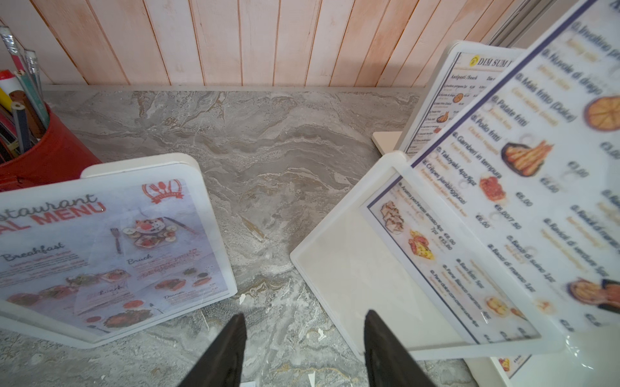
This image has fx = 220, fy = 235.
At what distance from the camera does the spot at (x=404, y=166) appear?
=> 0.166 m
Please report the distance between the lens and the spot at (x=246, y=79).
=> 0.460 m
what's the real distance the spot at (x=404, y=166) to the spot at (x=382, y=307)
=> 0.146 m
